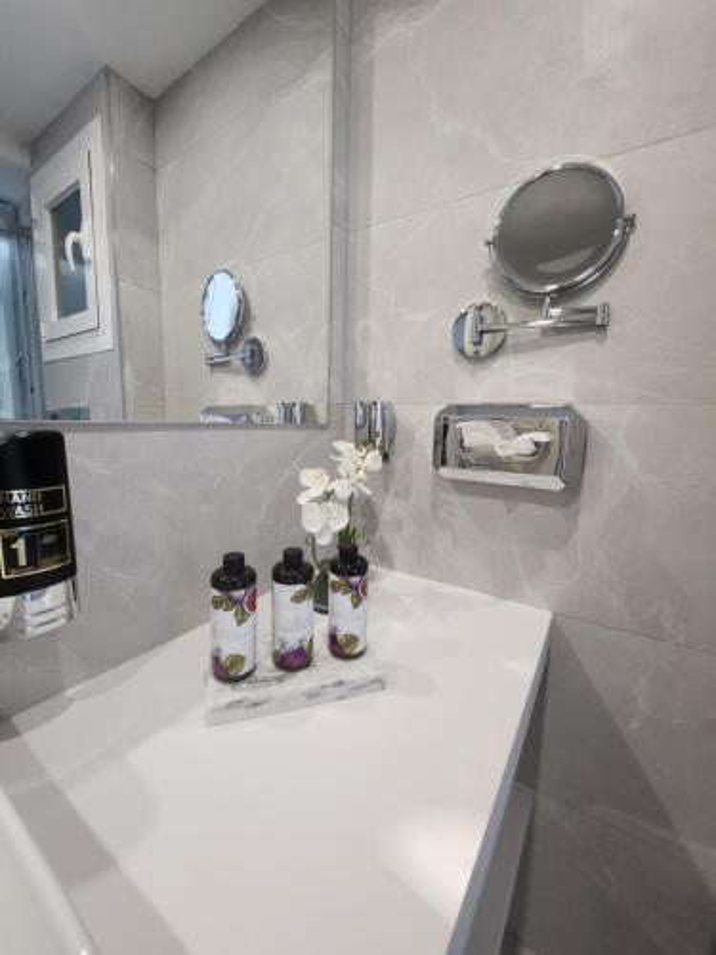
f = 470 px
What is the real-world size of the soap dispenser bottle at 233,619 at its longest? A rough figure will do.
16 cm

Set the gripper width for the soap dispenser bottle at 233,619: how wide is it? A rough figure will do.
5 cm

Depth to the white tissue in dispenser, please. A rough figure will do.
76 cm

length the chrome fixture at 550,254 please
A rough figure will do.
35 cm

